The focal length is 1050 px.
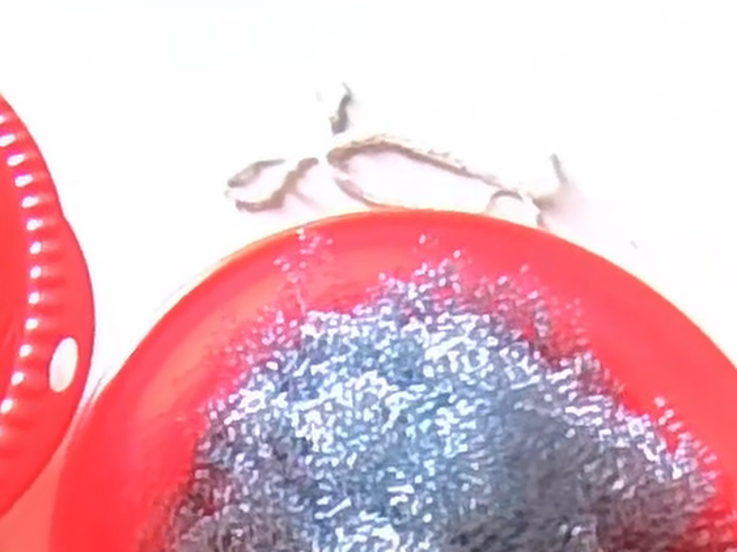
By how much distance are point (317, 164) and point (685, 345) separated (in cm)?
15.5

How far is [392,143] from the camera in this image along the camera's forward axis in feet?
1.399

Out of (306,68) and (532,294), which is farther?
(306,68)

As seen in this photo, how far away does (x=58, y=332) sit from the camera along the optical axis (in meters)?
0.275

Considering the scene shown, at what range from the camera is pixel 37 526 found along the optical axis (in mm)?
318

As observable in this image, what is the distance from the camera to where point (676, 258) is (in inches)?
16.02

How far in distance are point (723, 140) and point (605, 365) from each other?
133 mm

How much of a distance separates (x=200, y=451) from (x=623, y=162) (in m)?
0.214

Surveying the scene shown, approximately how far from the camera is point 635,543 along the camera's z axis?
32.8 centimetres

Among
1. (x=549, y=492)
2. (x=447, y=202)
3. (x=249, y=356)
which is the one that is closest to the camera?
(x=549, y=492)

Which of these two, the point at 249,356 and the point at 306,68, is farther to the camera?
the point at 306,68

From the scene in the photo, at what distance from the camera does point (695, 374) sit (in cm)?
36.4

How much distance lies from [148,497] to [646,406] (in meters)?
0.171

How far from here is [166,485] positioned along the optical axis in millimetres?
336

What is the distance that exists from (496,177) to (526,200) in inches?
0.68

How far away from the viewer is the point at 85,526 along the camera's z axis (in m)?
0.320

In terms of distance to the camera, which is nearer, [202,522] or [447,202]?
[202,522]

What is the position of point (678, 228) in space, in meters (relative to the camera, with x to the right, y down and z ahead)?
(0.122, -0.019, 0.417)

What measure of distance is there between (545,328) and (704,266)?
0.261 feet

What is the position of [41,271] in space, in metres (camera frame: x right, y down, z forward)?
(-0.090, -0.001, 0.285)

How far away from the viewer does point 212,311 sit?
1.173 ft

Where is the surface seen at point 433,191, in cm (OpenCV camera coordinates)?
(2.6, -3.3, 41.7)

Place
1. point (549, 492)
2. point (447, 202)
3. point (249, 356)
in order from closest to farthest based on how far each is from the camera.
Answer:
point (549, 492) < point (249, 356) < point (447, 202)
